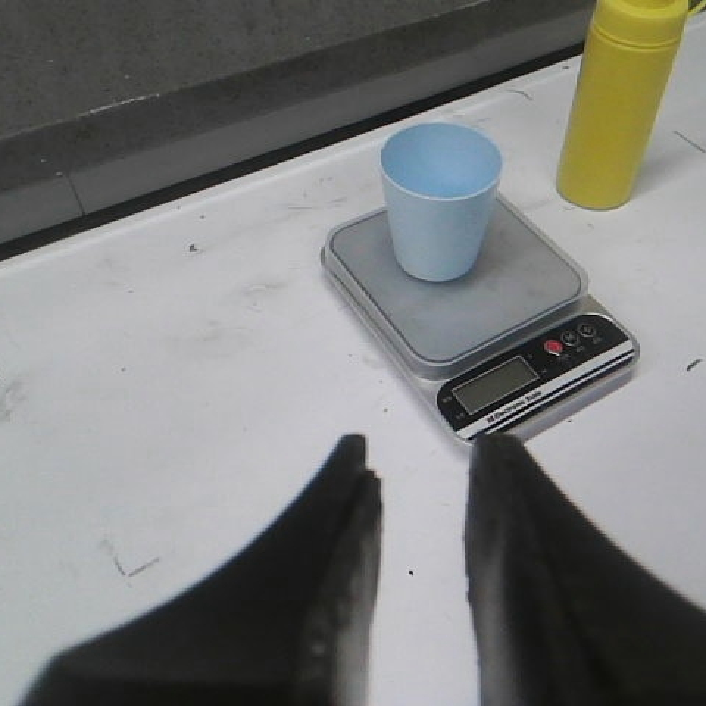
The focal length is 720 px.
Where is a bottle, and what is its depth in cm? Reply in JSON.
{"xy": [633, 37], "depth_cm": 47.9}
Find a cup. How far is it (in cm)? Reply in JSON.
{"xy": [440, 168], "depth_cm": 46.5}
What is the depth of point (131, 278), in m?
0.525
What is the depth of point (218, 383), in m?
0.468
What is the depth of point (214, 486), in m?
0.420
